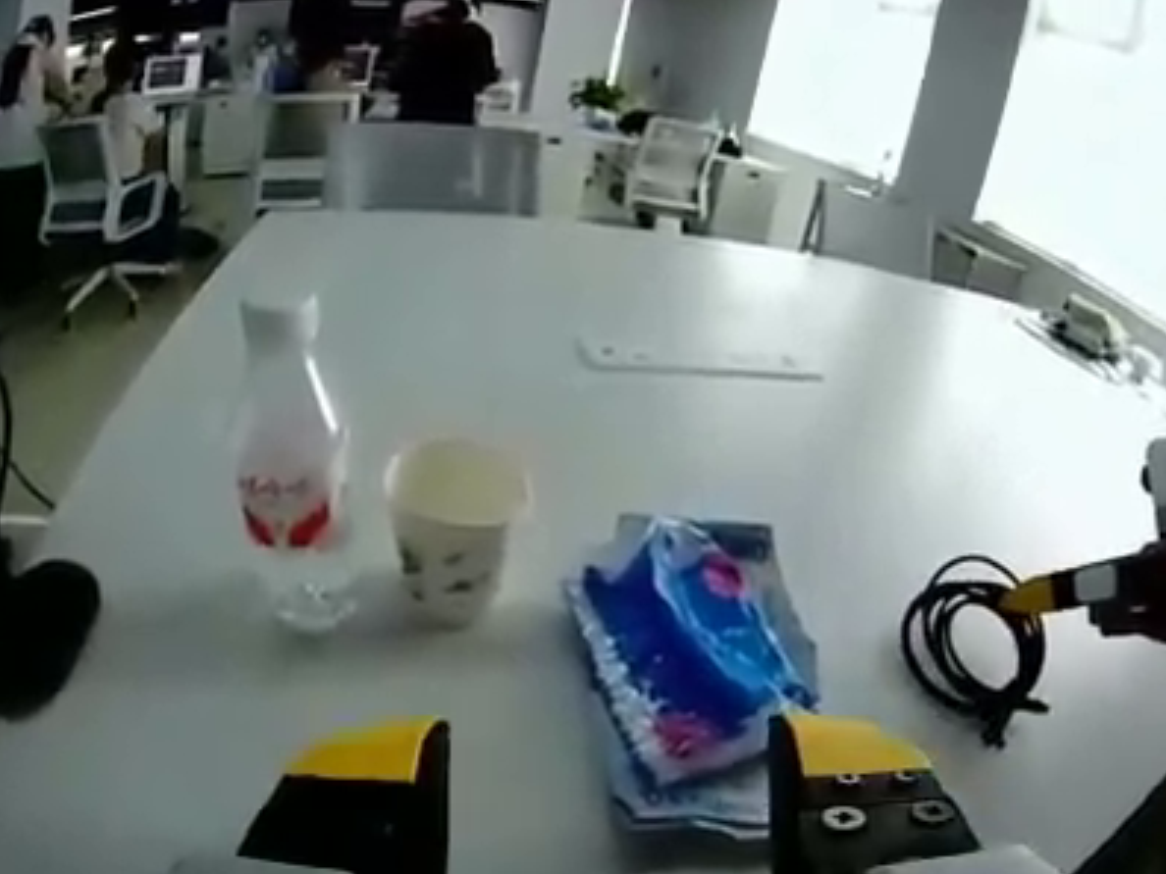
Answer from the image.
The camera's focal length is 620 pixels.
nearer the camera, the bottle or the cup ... The bottle
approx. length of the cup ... 10 cm
